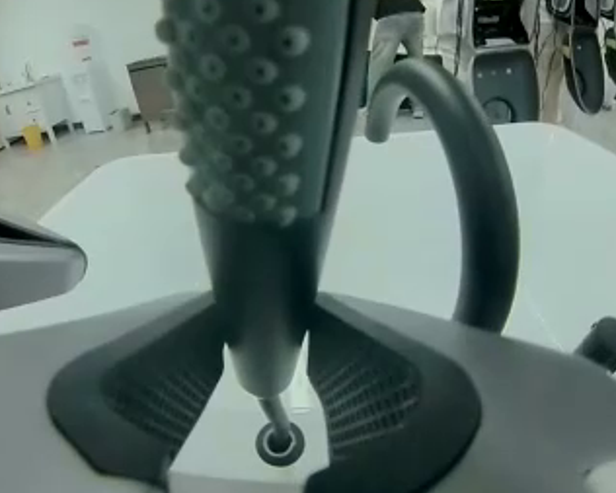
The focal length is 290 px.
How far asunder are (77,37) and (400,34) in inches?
133.84

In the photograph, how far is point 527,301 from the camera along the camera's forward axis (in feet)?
1.516

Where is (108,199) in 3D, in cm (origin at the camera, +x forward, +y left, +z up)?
(62.8, 49.0, 9.0)

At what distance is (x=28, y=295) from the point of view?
0.107 meters

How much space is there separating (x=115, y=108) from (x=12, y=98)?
4.462 ft

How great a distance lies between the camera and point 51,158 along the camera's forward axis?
7.359ft

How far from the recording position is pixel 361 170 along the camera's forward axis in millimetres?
736

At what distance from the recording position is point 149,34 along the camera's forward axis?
2230 mm

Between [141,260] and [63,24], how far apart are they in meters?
3.686

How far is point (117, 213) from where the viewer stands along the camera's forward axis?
599 millimetres

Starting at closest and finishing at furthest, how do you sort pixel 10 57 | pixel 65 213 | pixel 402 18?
pixel 65 213, pixel 402 18, pixel 10 57

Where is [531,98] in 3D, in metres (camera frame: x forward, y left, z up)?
(0.946, -0.912, 0.511)

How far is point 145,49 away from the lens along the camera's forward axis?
91.84 inches

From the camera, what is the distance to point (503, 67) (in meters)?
0.912

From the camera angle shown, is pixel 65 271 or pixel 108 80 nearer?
pixel 65 271

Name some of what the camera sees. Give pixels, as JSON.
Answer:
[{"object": "holder", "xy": [279, 443]}]

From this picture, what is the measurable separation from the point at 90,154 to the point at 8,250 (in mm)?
2952

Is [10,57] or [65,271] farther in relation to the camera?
[10,57]
